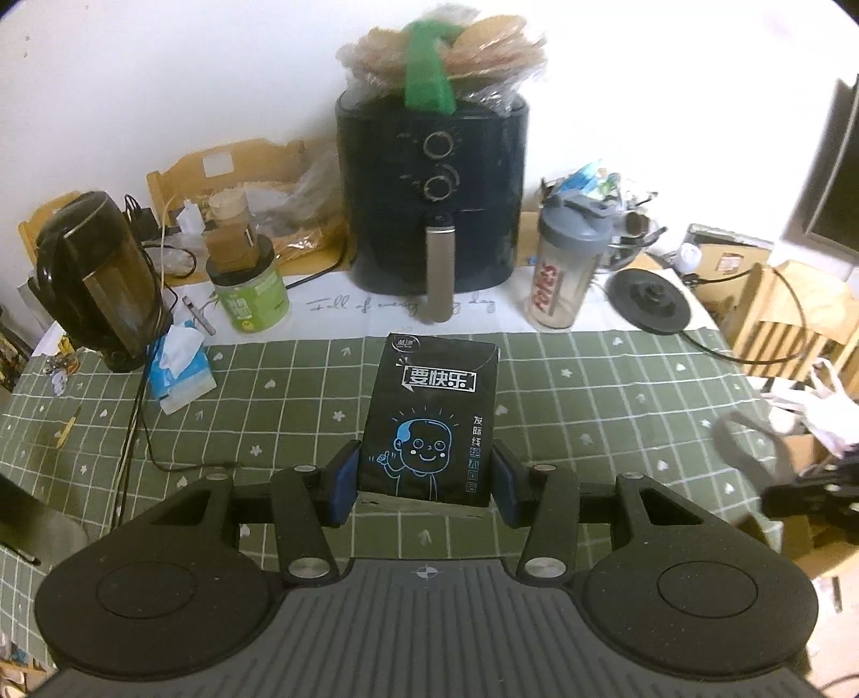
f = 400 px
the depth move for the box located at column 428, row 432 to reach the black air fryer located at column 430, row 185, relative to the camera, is farther
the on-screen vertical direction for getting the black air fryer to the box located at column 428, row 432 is down
